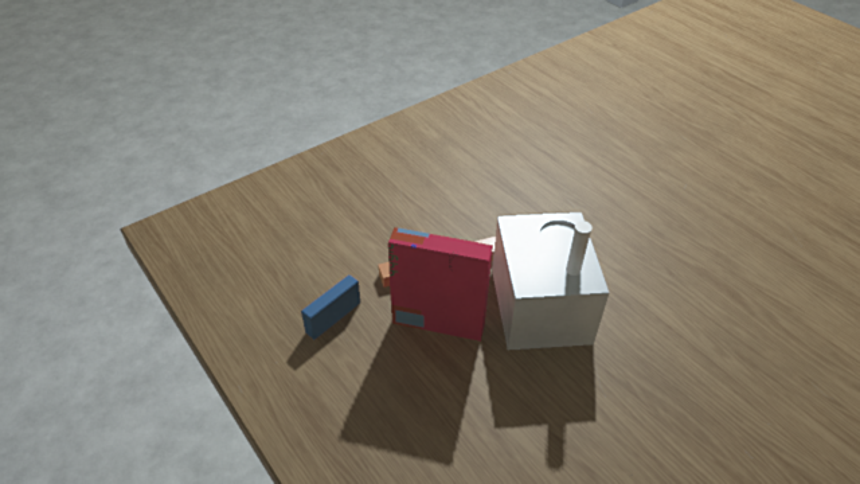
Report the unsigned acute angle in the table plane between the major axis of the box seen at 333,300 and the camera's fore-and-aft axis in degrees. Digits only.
41

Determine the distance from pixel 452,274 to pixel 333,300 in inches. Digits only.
4

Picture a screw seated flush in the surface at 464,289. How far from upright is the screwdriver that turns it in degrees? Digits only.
90

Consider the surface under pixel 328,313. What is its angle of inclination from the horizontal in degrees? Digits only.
89

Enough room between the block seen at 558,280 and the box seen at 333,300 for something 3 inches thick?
Yes.

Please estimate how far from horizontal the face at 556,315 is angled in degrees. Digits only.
90

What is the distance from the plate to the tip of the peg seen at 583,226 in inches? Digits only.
2

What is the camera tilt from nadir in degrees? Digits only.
44

